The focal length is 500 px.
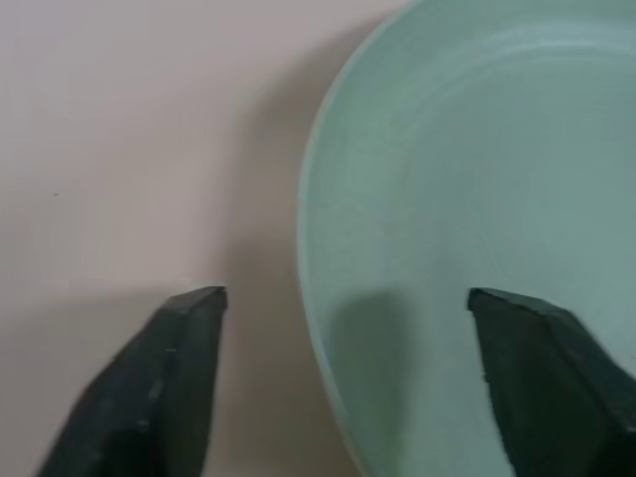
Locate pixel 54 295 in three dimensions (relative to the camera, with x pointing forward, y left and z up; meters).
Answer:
(0.109, 0.059, -0.013)

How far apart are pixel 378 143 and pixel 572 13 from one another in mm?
76

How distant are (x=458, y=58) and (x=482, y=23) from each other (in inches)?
0.49

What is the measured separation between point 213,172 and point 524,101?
9.1cm

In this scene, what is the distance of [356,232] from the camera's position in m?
0.12

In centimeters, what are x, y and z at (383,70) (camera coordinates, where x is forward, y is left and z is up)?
(12.9, -1.7, 4.3)

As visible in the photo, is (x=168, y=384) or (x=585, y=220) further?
(x=585, y=220)

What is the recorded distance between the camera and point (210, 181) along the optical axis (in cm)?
12.6

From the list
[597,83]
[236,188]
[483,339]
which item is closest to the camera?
[483,339]

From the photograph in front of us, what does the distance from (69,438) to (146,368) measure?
1.3cm

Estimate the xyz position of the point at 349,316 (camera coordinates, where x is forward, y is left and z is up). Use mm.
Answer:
(109, -7, -17)

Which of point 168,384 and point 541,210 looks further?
point 541,210

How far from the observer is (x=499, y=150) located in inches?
5.37

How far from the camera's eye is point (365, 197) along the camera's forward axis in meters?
0.12

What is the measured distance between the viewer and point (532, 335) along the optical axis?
0.08m

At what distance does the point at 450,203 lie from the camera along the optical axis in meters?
0.13

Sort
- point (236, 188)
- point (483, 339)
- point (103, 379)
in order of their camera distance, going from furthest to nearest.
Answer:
1. point (236, 188)
2. point (483, 339)
3. point (103, 379)

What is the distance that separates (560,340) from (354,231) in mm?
55

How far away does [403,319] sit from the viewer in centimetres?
11.4

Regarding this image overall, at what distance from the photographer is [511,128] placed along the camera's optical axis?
14.0cm

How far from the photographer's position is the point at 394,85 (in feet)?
0.44

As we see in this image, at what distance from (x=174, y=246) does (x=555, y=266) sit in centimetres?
9.6

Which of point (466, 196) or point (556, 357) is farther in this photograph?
point (466, 196)
